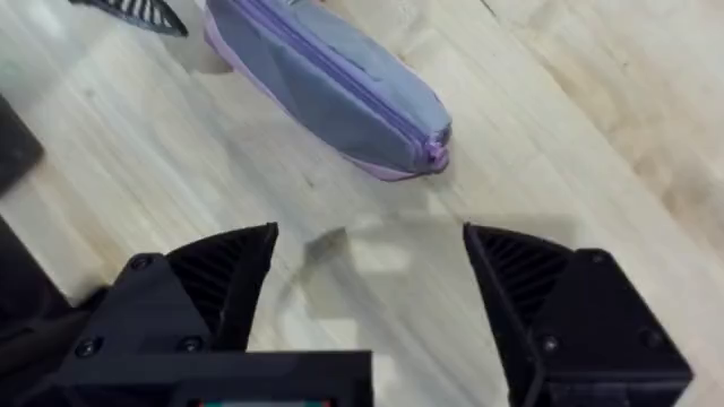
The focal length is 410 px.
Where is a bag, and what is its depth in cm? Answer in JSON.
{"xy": [330, 75], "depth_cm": 26.4}
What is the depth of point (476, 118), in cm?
34.8
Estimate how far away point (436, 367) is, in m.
0.35
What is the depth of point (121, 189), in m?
0.37
